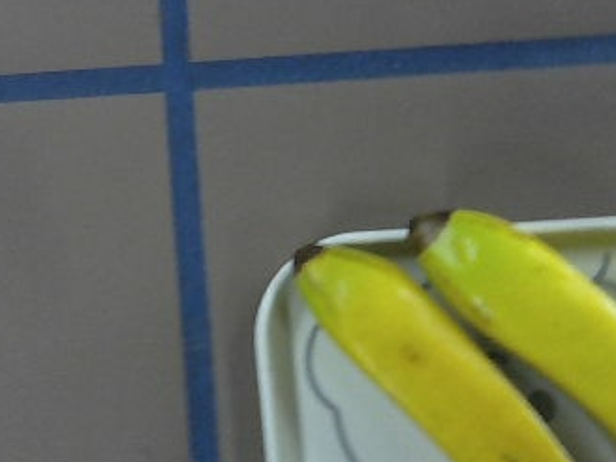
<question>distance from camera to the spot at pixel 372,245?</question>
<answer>Roughly 0.286m.</answer>
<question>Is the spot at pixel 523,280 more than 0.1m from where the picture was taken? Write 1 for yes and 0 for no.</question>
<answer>1</answer>
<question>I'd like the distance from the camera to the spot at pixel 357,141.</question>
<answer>Roughly 0.295m from the viewpoint.</answer>
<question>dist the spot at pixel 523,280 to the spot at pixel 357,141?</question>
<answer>0.073m</answer>
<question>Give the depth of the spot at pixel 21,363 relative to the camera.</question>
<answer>Its depth is about 0.293m.</answer>
